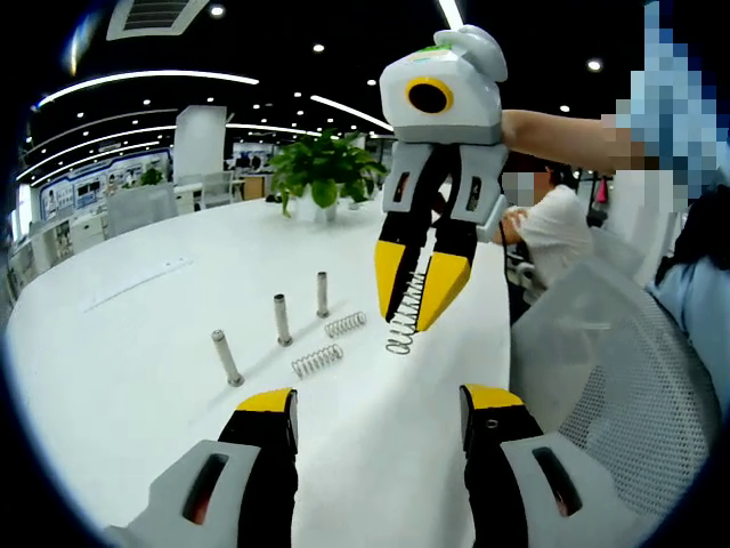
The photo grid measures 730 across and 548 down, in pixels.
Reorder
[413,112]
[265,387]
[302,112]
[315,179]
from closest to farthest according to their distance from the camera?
[413,112], [265,387], [315,179], [302,112]

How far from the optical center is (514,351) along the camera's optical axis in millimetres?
273

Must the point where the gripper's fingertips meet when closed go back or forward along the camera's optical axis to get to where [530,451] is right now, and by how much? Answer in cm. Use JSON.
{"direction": "back", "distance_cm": 6.9}

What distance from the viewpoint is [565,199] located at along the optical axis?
0.602m

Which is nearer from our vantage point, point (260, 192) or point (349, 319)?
point (349, 319)

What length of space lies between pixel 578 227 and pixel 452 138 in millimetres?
820

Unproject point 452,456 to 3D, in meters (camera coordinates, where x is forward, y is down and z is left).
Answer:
(0.145, 0.140, -0.061)

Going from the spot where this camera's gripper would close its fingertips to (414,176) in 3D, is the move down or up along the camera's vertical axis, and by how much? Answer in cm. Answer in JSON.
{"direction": "up", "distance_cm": 12.9}

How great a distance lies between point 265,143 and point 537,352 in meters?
6.754

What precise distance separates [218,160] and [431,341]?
5.842 m

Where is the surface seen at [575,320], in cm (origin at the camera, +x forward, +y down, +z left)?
(21.0, 5.0, -23.7)

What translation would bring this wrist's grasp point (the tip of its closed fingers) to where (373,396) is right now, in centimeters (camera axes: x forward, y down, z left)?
(8.5, 4.8, 0.4)

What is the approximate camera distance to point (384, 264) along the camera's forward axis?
152mm

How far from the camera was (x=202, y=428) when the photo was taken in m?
0.132

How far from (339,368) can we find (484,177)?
0.208 metres

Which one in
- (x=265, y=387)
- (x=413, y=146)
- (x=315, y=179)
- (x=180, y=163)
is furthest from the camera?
(x=180, y=163)

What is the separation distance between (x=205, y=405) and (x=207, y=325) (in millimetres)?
124

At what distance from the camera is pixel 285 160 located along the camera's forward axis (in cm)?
67.1

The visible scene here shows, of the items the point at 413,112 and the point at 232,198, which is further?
the point at 232,198

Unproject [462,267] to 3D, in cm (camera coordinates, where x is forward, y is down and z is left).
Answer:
(12.7, -0.6, -4.8)

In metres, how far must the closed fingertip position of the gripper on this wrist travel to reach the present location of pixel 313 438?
0.092

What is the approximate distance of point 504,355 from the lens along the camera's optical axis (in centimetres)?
25.9

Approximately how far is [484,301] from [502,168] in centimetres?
29.4

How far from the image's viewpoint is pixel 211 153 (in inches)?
152.60

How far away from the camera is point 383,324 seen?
0.304 metres

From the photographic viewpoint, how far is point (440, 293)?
132 mm

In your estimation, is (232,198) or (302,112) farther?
(302,112)
